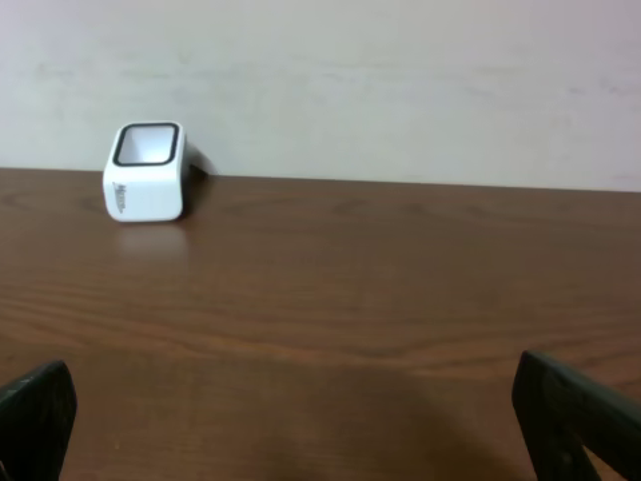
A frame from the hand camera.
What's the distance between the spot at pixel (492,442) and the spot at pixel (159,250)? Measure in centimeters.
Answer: 34.2cm.
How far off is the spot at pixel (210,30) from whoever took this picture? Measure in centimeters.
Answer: 52.1cm.
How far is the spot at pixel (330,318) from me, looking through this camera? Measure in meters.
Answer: 0.361m.
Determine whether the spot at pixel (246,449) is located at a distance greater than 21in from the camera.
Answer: No.
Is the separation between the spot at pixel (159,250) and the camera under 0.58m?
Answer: Yes.
